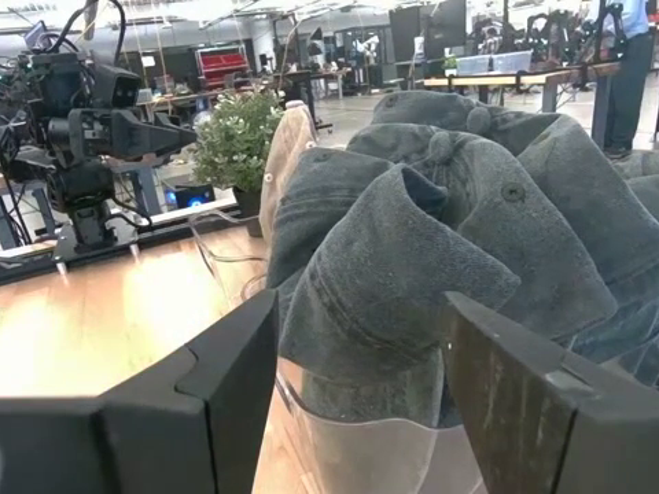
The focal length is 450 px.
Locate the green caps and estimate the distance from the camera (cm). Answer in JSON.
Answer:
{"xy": [456, 261], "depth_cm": 15.8}

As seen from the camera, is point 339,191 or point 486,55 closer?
point 339,191

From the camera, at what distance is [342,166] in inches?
10.36

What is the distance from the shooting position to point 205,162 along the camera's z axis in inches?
24.81

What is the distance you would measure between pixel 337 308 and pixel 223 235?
602 millimetres

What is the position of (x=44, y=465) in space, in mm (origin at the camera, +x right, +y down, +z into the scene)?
(-23, 18, 36)

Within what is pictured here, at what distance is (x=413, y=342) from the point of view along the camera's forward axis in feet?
0.541

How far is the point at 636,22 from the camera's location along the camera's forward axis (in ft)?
10.594

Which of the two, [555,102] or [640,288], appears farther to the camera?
[555,102]

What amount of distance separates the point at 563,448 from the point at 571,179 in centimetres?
14.8

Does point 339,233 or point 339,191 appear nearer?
point 339,233

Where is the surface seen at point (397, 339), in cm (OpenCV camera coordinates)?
(2.5, 3.5, 16.8)

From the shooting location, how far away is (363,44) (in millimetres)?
4592

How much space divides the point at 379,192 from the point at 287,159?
0.738ft

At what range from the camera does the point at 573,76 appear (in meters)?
3.159

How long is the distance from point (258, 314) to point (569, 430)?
0.056m

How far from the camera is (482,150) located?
20.7 cm

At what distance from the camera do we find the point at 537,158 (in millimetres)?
197
